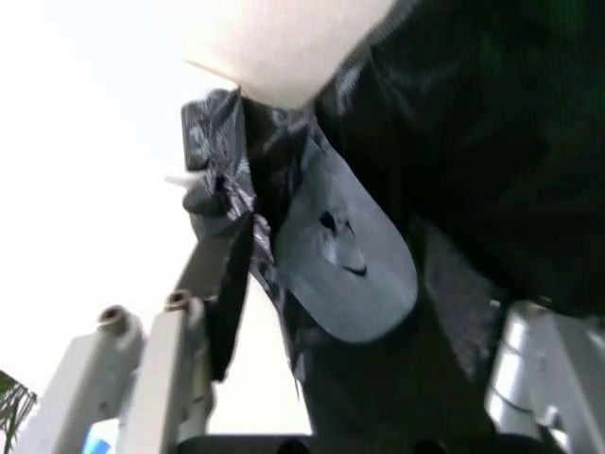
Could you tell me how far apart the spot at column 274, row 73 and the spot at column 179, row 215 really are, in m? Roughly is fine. 0.12 meters
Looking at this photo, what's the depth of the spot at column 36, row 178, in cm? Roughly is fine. It's about 27 centimeters away.
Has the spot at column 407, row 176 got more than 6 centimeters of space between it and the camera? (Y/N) Y
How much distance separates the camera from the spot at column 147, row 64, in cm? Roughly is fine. The depth is 17 centimeters.
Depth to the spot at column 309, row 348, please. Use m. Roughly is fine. 0.13 meters.
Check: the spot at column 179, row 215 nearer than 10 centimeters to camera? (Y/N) N
